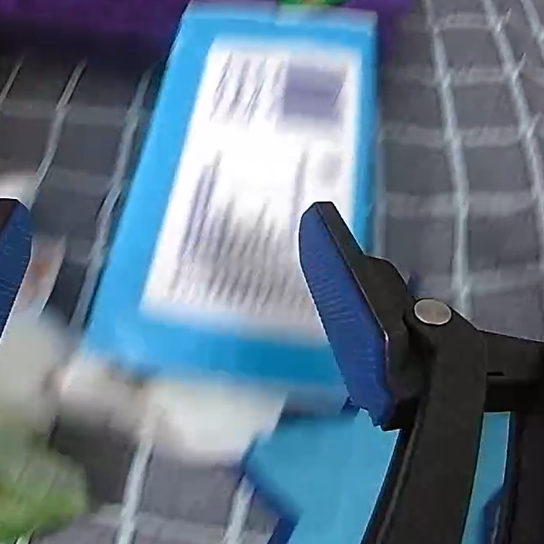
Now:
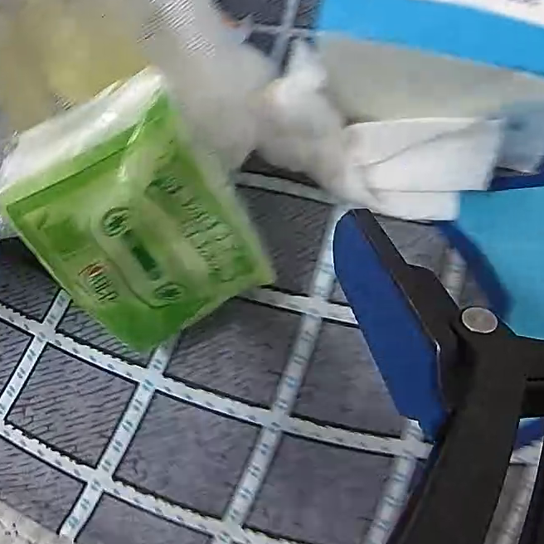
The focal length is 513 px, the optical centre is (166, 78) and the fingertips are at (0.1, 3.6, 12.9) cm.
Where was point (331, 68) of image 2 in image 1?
[115, 355]
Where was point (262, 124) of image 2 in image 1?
[59, 405]
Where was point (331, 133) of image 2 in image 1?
[124, 405]
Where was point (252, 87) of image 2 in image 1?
[48, 370]
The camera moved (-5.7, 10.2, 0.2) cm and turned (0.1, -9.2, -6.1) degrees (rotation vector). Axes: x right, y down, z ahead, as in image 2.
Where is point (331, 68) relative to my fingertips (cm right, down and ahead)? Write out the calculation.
In image 1: (115, 355)
Lens distortion: too large to triangulate
Depth by eye ≈ 16.3 cm
Right of the camera ≈ 5.5 cm
Down from the camera ≈ -0.3 cm
From the fingertips = (right, down, depth) − fingertips = (5.5, -0.3, 16.3) − (0.1, 3.6, 12.9) = (5.4, -3.9, 3.4) cm
Between the fingers? no
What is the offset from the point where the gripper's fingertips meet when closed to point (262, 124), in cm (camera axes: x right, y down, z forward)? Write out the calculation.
In image 1: (59, 405)
Lens distortion: too large to triangulate
Depth by eye ≈ 16.7 cm
Right of the camera = (x − centre x) × depth ÷ focal length = (262 − 166) × 16.7 ÷ 513 = 3.1 cm
Down from the camera = (y − centre y) × depth ÷ focal length = (124 − 78) × 16.7 ÷ 513 = 1.5 cm
From the fingertips = (right, down, depth) − fingertips = (3.1, 1.5, 16.7) − (0.1, 3.6, 12.9) = (3.0, -2.1, 3.8) cm
Between the fingers? no
